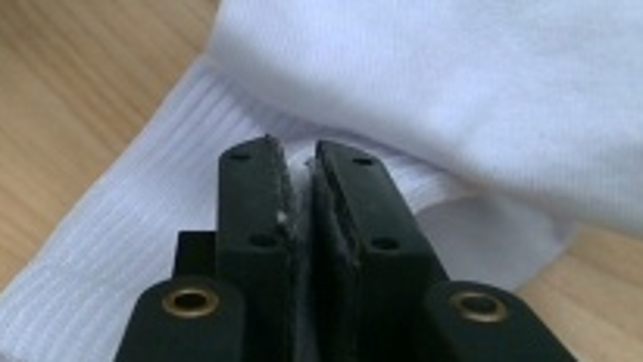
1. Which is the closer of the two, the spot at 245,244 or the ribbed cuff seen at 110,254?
The spot at 245,244.
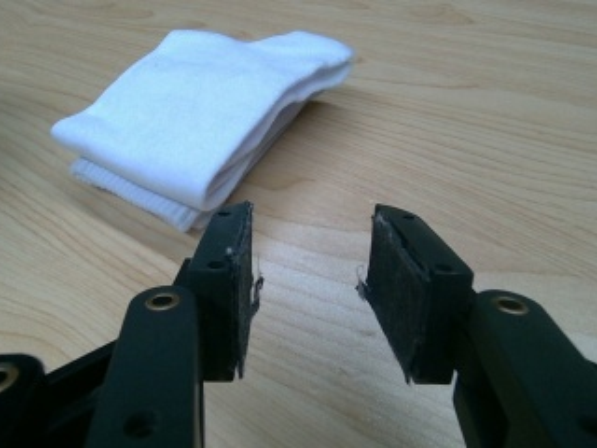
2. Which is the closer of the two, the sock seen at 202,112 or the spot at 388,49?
The sock seen at 202,112.
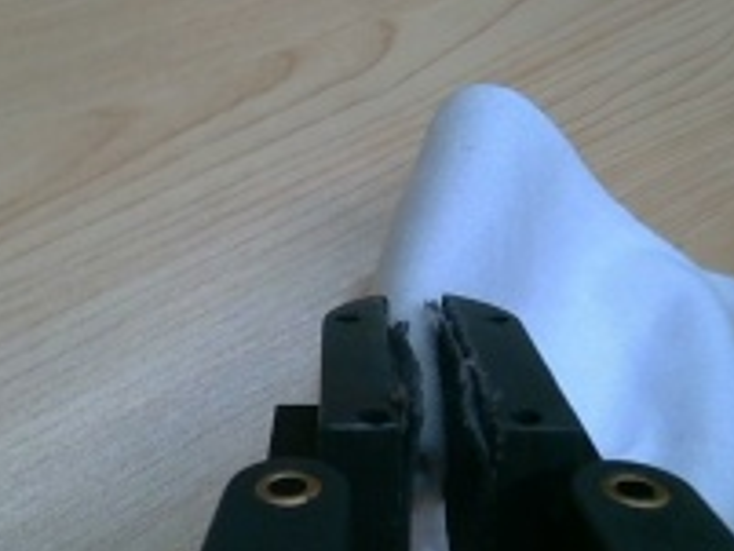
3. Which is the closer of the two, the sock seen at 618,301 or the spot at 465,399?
The spot at 465,399.
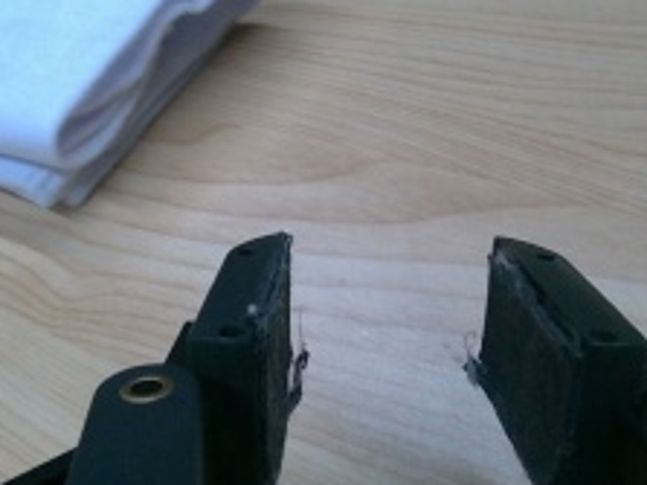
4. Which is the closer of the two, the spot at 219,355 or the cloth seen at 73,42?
The spot at 219,355.
